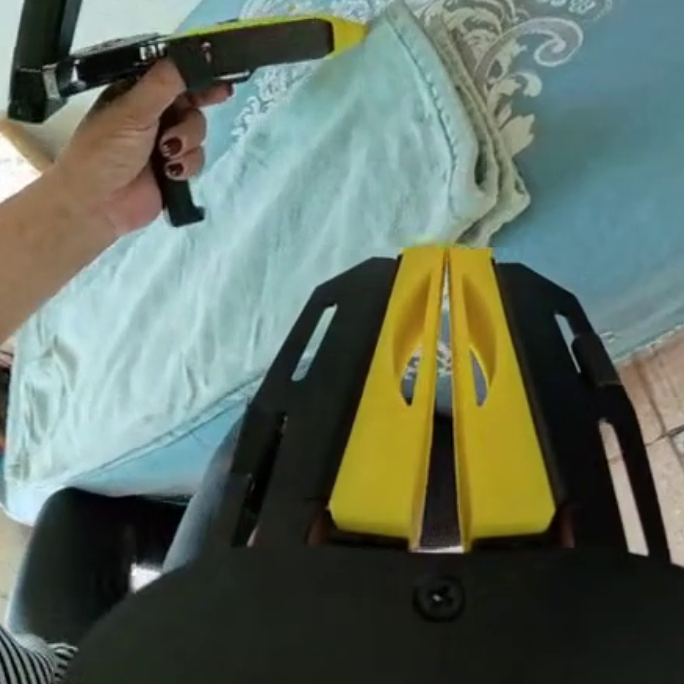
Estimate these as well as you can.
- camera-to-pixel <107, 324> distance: 25.4 inches
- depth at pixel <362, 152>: 12.7 inches
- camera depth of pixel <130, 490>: 26.3 inches
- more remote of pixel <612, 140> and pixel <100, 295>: Pixel <100, 295>
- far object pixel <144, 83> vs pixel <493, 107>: Pixel <493, 107>
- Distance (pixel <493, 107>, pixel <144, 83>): 9.0 inches
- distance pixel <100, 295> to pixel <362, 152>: 22.9 inches
